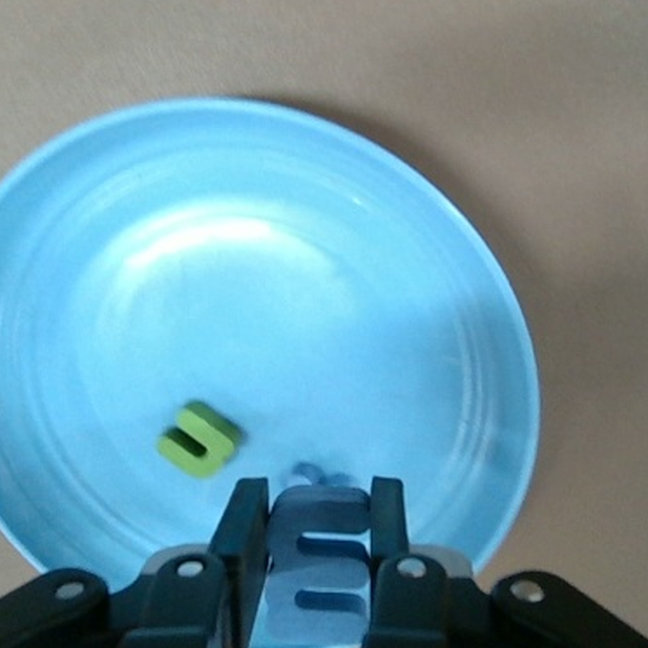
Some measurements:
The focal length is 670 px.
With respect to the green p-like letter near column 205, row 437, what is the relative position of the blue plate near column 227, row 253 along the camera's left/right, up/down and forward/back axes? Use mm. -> 10 mm right, then 64 mm up, then 12 mm back
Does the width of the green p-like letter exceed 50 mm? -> No
